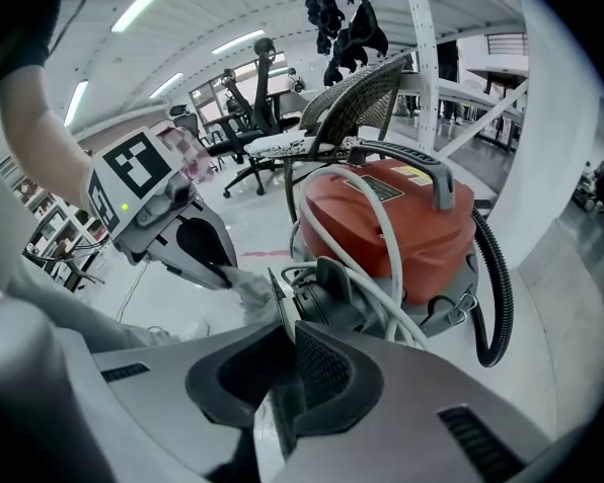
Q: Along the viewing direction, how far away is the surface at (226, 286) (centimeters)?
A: The depth is 16.8 centimeters.
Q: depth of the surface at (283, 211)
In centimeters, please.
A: Roughly 95.7 centimeters from the viewpoint.
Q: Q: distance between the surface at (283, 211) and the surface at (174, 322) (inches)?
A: 33.3 inches
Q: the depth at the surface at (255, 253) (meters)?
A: The surface at (255, 253) sits about 0.748 meters away.
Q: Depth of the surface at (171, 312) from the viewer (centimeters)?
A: The depth is 54.9 centimeters.
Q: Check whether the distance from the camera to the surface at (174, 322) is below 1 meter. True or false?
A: True
